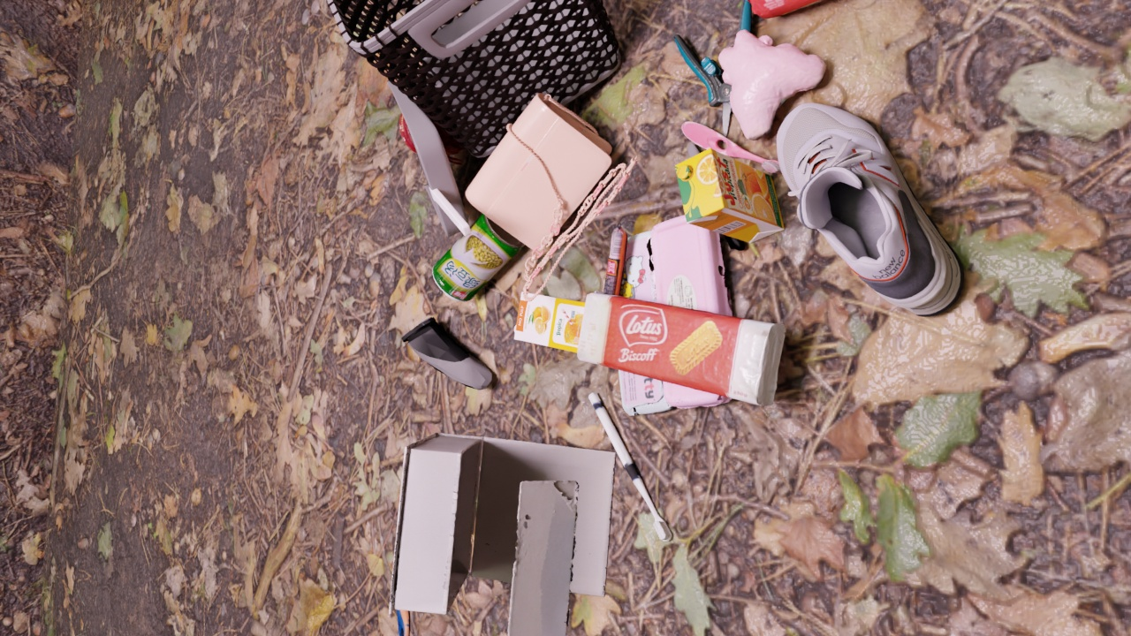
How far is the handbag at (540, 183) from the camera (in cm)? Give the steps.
Endpoints: (635, 159), (523, 296)
True size ≈ 19.7 cm
Apparent size = √((635 - 523)² + (296 - 159)²) = 177 px
Focal length ≈ 810 px
Distance from the camera = focal length · true size / apparent size = 810 · 19.7 / 177 = 90.2 cm
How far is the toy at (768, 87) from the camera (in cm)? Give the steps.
Endpoints: (743, 135), (822, 60)
True size ≈ 10.7 cm
Apparent size = √((822 - 743)² + (135 - 60)²) = 109 px
Distance from the camera = focal length · true size / apparent size = 810 · 10.7 / 109 = 79.5 cm
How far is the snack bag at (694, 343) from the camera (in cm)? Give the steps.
Endpoints: (580, 330), (780, 365)
True size ≈ 20.1 cm
Apparent size = √((780 - 580)² + (365 - 330)²) = 203 px
Distance from the camera = focal length · true size / apparent size = 810 · 20.1 / 203 = 80.2 cm
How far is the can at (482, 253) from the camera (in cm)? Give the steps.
Endpoints: (503, 230), (444, 292)
True size ≈ 11.1 cm
Apparent size = √((503 - 444)² + (292 - 230)²) = 86 px
Distance from the camera = focal length · true size / apparent size = 810 · 11.1 / 86 = 104.5 cm
